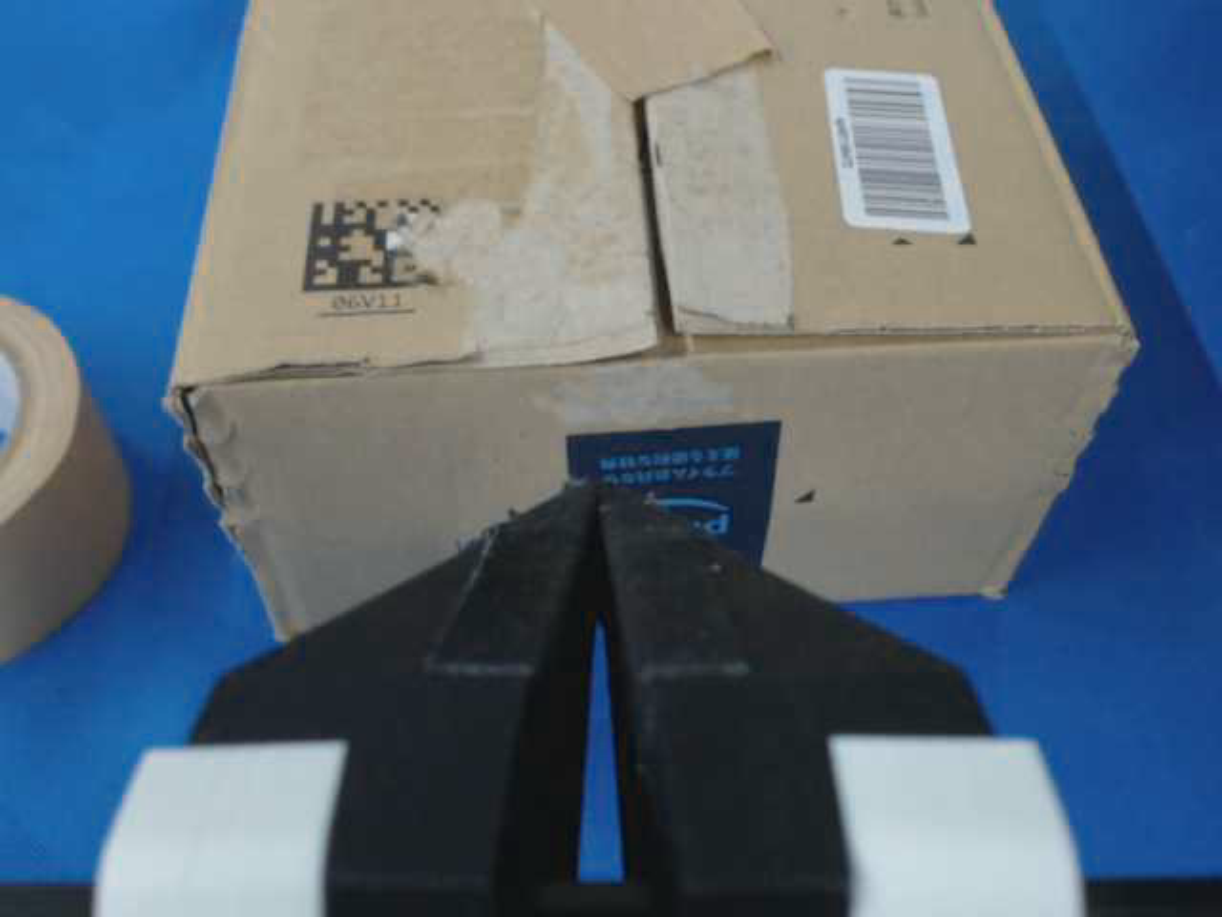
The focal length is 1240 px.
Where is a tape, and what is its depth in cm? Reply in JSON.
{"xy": [65, 491], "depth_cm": 31.8}
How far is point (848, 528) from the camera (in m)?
0.313
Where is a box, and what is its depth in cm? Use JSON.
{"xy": [753, 262], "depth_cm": 27.5}
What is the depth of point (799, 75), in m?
0.318
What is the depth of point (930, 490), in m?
0.303
